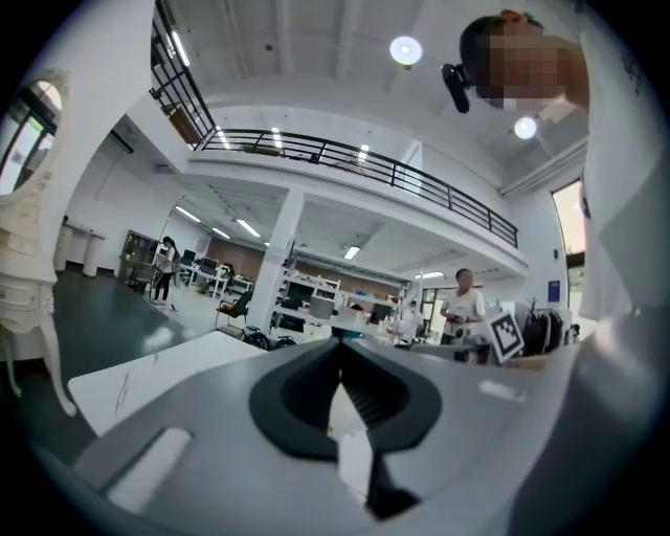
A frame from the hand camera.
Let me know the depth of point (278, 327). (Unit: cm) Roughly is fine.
~260 centimeters.
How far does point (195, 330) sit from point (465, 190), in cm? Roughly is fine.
~685 centimeters.
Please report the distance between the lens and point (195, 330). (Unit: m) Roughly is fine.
~2.27 meters.
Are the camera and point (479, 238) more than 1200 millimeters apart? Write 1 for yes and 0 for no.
1
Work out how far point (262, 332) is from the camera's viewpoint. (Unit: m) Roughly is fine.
~1.79 meters.
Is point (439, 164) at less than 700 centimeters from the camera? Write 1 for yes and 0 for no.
1
